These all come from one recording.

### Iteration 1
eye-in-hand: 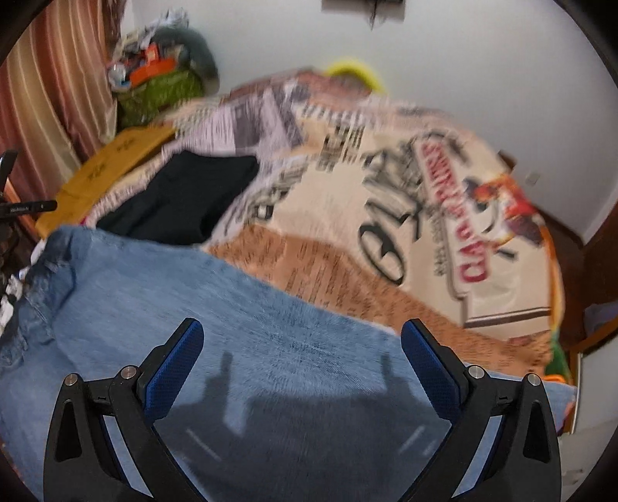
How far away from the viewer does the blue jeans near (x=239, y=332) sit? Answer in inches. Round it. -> It's roughly 6in from the lens.

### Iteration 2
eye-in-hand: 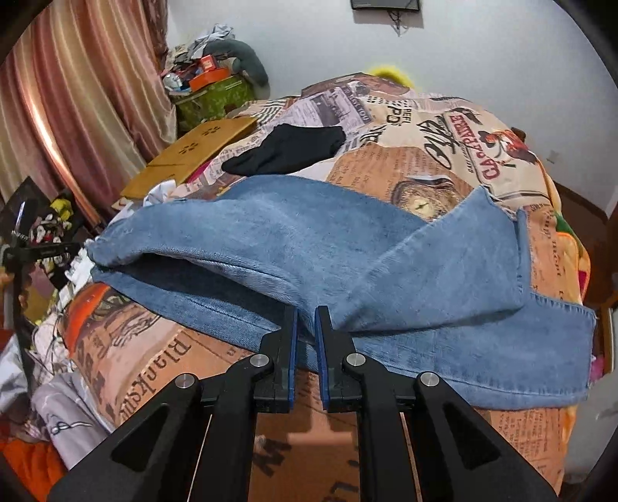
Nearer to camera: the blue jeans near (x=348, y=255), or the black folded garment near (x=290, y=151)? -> The blue jeans is in front.

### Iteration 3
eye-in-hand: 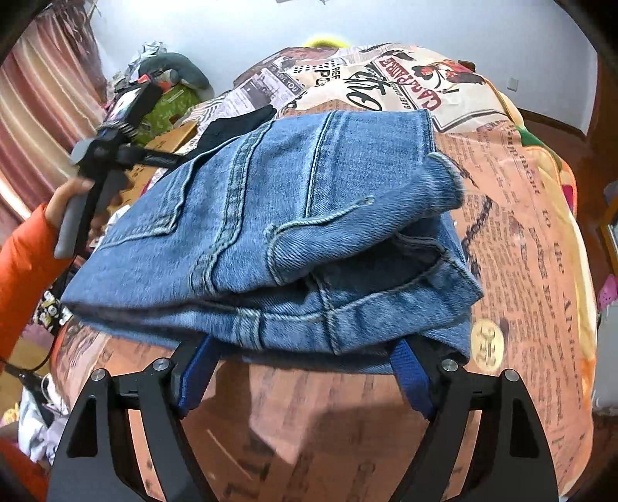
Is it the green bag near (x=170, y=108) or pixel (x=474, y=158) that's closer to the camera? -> The closer one is pixel (x=474, y=158).
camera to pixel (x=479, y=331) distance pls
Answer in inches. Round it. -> 5in.
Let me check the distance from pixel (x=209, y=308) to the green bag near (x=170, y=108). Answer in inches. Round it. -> About 68in apart.
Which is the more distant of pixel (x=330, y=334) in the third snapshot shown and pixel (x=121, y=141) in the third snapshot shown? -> Pixel (x=121, y=141) in the third snapshot shown sits farther back.
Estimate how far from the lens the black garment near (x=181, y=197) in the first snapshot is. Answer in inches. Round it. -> 13in, roughly.
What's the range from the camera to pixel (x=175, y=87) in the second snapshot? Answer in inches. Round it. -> Pixel (x=175, y=87) in the second snapshot sits about 49in away.
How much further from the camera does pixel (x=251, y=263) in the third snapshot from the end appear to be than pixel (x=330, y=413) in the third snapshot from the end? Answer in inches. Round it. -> 3in.
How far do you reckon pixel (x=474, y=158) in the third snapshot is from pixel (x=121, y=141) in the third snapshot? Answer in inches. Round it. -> Best guess: 17in.
